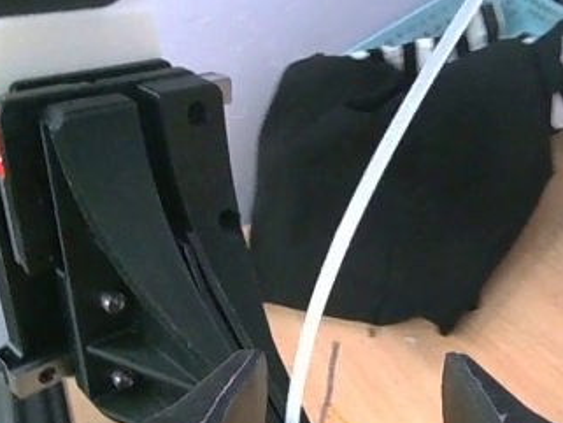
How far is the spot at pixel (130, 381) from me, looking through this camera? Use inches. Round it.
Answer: 9 in.
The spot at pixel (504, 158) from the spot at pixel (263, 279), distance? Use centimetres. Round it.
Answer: 26 cm.
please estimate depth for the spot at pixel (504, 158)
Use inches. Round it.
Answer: 23 in.
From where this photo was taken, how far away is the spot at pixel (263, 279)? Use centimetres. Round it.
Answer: 68 cm.
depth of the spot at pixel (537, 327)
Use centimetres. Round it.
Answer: 52 cm.
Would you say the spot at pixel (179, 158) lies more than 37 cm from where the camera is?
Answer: No.
